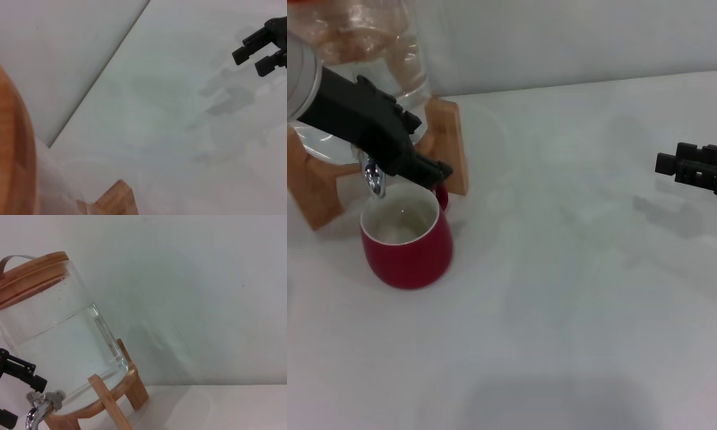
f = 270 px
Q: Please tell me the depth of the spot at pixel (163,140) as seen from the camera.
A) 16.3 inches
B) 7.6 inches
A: A) 16.3 inches
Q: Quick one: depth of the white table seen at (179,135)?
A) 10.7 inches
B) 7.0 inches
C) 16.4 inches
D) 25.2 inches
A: C) 16.4 inches
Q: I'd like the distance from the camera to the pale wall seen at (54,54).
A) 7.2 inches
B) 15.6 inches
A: B) 15.6 inches
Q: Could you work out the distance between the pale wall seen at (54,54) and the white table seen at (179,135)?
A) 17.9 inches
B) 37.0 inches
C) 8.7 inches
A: C) 8.7 inches
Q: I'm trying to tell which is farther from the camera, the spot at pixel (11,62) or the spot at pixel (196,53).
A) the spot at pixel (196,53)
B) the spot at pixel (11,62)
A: A) the spot at pixel (196,53)
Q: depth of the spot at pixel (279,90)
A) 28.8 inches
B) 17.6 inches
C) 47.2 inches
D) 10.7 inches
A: B) 17.6 inches
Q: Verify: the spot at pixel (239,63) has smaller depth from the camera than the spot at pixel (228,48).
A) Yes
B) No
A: A) Yes
